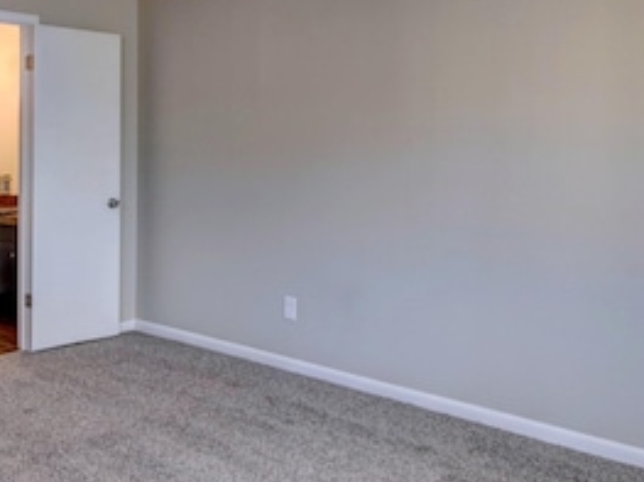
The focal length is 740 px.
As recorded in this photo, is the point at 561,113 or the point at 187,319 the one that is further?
the point at 187,319

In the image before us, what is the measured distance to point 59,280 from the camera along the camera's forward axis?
4.53 m

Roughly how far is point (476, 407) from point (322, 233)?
1.16 meters

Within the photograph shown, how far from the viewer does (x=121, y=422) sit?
3.38 m

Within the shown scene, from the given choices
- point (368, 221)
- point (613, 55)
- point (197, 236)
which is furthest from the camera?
point (197, 236)

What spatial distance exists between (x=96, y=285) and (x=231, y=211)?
3.45 ft

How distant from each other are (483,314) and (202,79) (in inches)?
88.9

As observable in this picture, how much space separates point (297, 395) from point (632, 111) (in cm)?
204

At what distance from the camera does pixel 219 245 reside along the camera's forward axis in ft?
15.1

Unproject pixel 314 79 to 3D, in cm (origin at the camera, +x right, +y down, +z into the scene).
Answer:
(-5, -89, 403)

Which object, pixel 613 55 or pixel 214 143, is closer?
pixel 613 55

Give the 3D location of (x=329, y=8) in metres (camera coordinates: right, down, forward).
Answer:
(0.03, -1.26, 3.92)

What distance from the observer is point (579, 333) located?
328 cm

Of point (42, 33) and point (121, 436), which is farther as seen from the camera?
point (42, 33)

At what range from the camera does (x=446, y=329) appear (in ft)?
12.0

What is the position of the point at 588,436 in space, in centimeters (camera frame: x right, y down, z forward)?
(106, 78, 329)

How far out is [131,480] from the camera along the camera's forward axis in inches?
110

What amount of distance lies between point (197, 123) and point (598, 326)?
2.61 metres

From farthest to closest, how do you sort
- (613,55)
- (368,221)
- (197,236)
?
1. (197,236)
2. (368,221)
3. (613,55)

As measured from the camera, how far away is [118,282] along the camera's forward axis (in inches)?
193

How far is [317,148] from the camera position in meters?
4.06

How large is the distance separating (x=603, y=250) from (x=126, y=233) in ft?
10.1

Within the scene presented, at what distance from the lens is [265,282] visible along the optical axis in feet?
14.4
